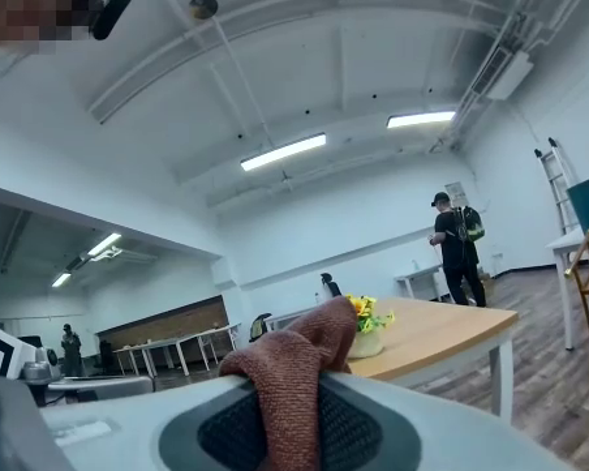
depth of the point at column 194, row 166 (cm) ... 299
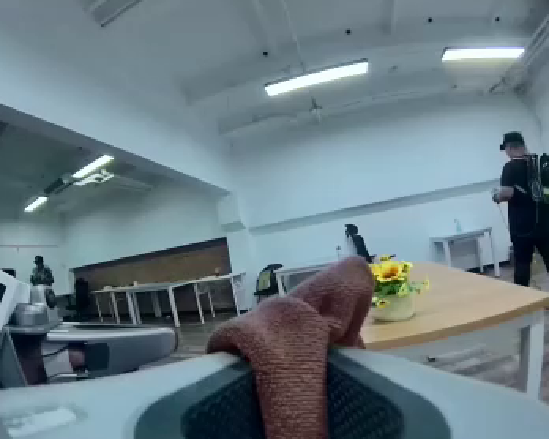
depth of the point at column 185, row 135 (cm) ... 300
